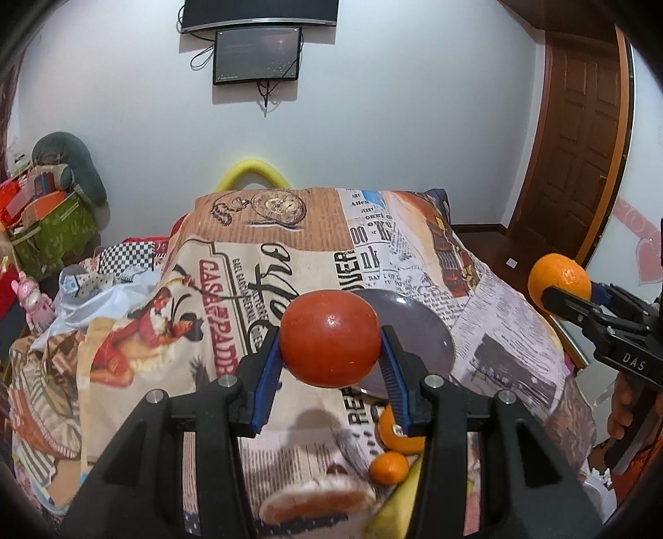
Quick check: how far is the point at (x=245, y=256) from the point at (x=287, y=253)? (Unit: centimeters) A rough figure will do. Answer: 8 cm
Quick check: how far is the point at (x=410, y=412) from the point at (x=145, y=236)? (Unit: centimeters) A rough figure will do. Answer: 161 cm
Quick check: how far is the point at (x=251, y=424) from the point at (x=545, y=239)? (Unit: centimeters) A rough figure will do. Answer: 227 cm
